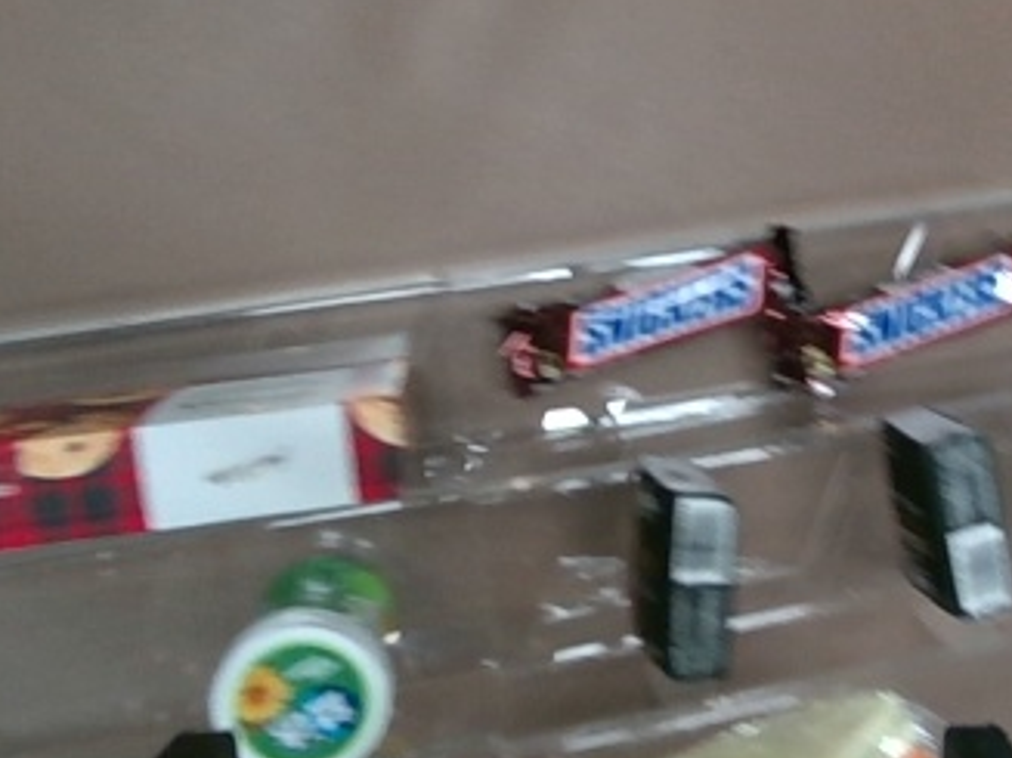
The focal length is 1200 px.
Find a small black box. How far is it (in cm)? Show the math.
Location: (951, 530)
Opposite edges: (933, 413), (966, 614)
Size in pixels = √((966 - 933)² + (614 - 413)²) = 204 px
Real size ≈ 7.8 cm
Distance from the camera = focal length · real size / size in pixels = 1200 · 7.8 / 204 = 45.9 cm
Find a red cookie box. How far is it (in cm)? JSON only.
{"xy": [289, 443], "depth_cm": 44.0}
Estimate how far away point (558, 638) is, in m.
0.57
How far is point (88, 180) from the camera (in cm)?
52.1
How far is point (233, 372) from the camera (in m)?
0.54
